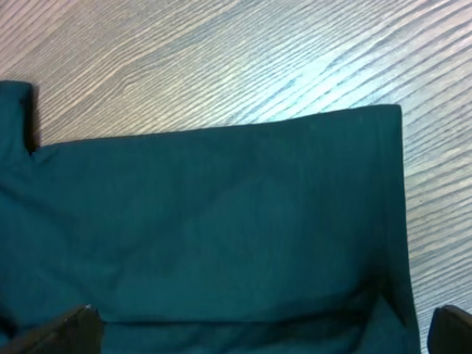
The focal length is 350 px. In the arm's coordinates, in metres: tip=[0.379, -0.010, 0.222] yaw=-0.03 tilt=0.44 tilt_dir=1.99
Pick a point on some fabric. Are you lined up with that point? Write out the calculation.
Fabric: at (220, 232)
Spot straight below the gripper: (317, 224)
Error right in the picture ≈ -0.092 m
Error up in the picture ≈ -0.011 m
Picture right, in the arm's axes = (cos(yaw), sin(yaw)) = (cos(-0.03), sin(-0.03)) = (1.000, -0.030)
Picture up, in the arm's axes = (-sin(yaw), cos(yaw)) = (0.030, 1.000)
Move = error right × picture right + error up × picture up = -0.092 × (1.000, -0.030) + (-0.011) × (0.030, 1.000) = (-0.092, -0.008) m
Target = tip + move = (0.379, -0.010) + (-0.092, -0.008) = (0.287, -0.018) m
Distance to move = √((-0.092)² + (-0.008)²) = 0.092 m
Lined up (within 0.02 m)? 0.092 ≥ 0.02, so no
